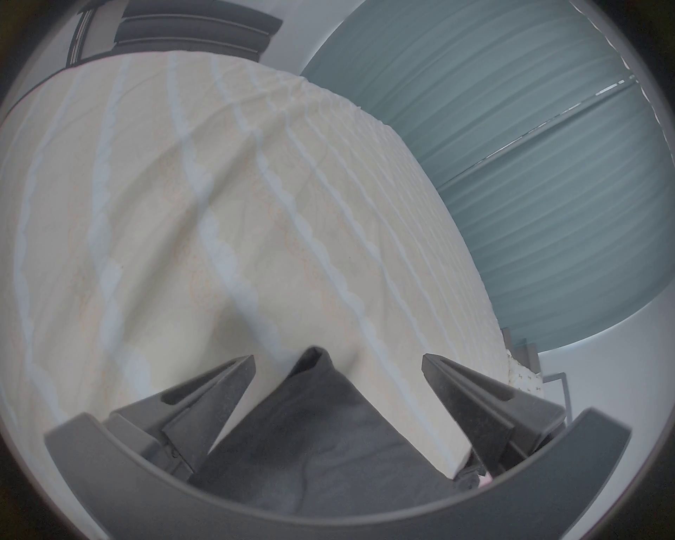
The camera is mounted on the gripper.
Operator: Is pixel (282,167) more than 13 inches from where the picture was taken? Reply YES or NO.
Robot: NO
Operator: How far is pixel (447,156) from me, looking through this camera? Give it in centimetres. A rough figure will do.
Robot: around 97 centimetres
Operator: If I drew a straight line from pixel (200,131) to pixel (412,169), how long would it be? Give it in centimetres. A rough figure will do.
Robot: around 72 centimetres
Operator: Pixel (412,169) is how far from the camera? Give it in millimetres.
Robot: around 634 millimetres
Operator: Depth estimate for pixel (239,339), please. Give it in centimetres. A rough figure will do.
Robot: around 10 centimetres
